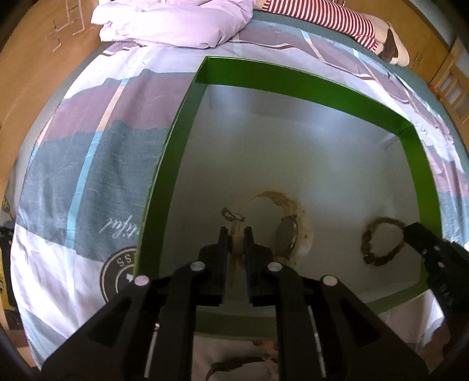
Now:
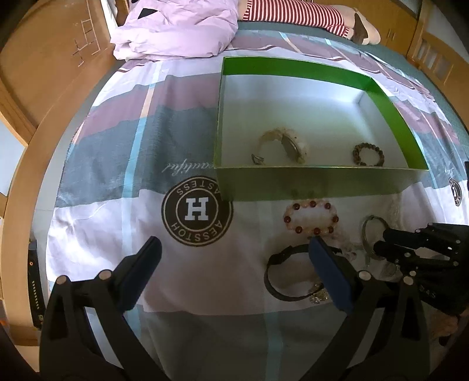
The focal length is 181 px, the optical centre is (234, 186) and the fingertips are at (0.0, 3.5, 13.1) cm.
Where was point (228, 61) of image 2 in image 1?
[213, 64]
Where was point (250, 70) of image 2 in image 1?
[243, 80]
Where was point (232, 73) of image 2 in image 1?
[213, 82]
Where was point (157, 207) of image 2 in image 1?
[95, 277]
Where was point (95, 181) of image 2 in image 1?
[44, 210]
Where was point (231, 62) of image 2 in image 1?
[215, 65]
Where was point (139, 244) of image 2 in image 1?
[79, 317]
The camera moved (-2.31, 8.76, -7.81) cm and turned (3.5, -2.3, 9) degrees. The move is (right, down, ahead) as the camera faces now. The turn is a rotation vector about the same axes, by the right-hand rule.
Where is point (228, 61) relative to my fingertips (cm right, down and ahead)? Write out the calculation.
In image 1: (213, 64)
Lens distortion: too large to triangulate
Depth by eye ~ 23.1 cm
Right of the camera ~ -0.9 cm
Down from the camera ~ -19.2 cm
From the fingertips = (right, down, depth) - fingertips = (-0.9, -19.2, 23.1) - (0.0, 3.5, 13.1) = (-0.9, -22.7, 10.0) cm
Between the fingers? no
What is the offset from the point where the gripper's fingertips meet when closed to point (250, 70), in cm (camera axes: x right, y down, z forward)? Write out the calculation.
In image 1: (243, 80)
Lens distortion: too large to triangulate
Depth by eye ~ 24.5 cm
Right of the camera ~ 2.6 cm
Down from the camera ~ -18.6 cm
From the fingertips = (right, down, depth) - fingertips = (2.6, -18.6, 24.5) - (0.0, 3.5, 13.1) = (2.6, -22.1, 11.4) cm
Between the fingers? no
